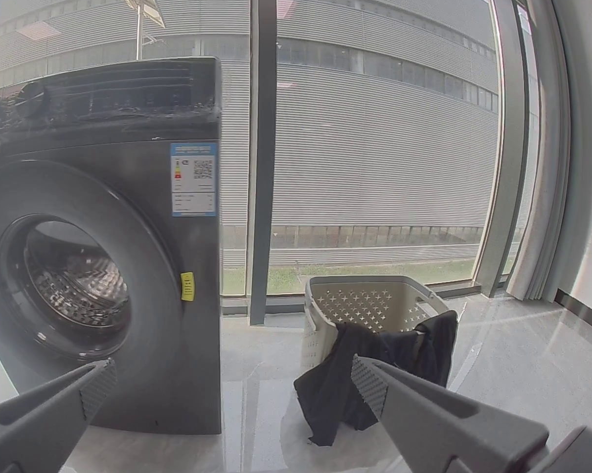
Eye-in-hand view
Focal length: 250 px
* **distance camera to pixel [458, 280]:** 155 cm
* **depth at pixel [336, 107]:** 100 cm
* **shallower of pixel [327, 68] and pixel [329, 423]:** pixel [329, 423]
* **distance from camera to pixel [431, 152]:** 120 cm
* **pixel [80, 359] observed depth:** 36 cm
